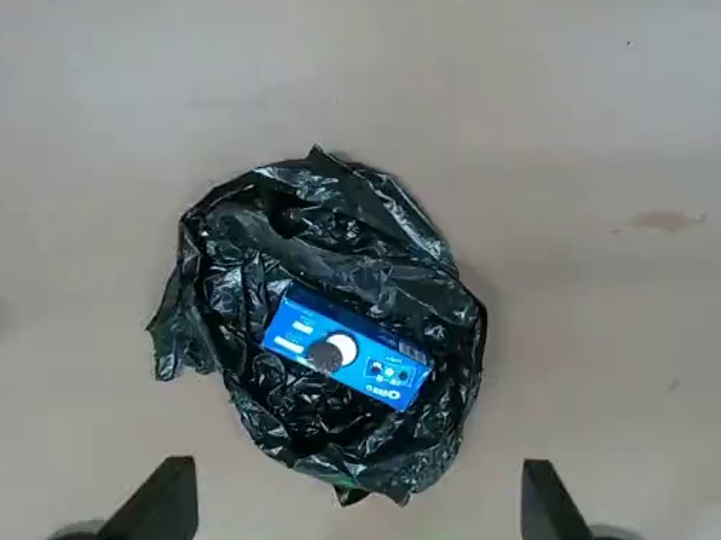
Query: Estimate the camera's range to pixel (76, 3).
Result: 558 mm.
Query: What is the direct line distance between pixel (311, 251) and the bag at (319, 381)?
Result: 200 mm.
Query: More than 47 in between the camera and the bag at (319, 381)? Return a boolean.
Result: False
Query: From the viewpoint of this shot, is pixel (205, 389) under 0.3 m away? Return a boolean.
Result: False
